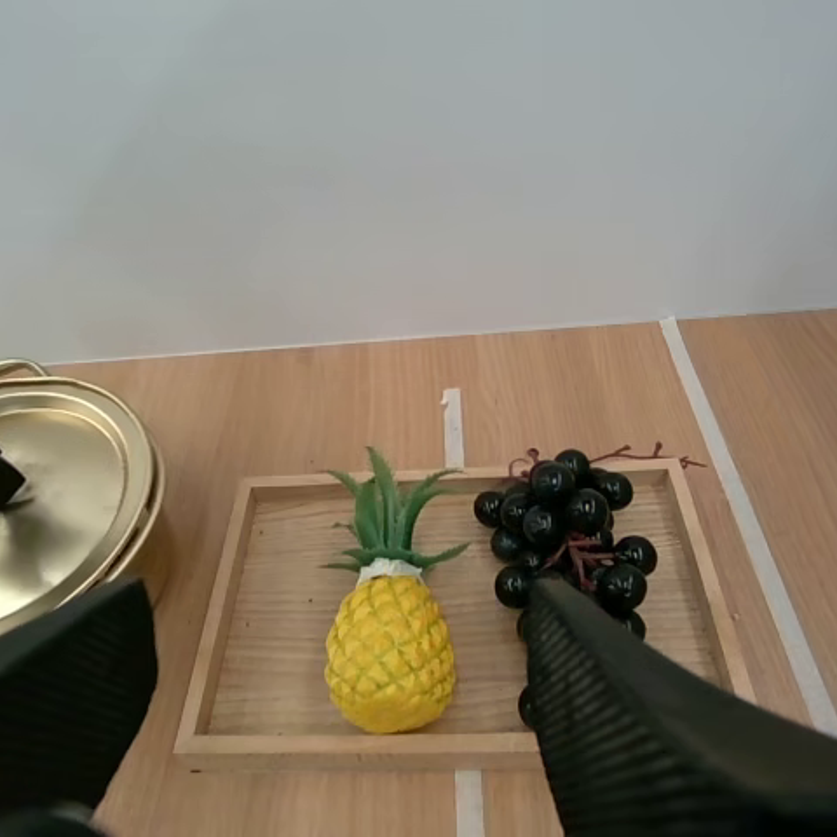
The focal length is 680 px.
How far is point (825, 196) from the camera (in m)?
0.427
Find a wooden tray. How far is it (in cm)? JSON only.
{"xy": [258, 714], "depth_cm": 32.7}
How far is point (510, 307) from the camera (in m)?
0.497
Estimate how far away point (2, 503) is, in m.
0.333
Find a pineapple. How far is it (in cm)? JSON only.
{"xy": [389, 653], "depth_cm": 28.1}
